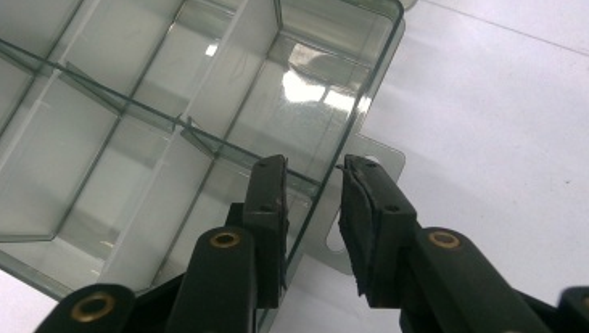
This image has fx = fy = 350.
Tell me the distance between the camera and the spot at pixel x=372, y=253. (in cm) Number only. 7.4
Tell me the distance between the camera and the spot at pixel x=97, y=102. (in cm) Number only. 13.6
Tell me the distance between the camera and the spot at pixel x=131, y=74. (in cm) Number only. 15.0
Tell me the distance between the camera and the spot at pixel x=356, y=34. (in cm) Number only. 15.7
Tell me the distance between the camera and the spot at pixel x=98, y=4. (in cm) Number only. 12.0
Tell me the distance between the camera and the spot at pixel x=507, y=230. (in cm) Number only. 13.7
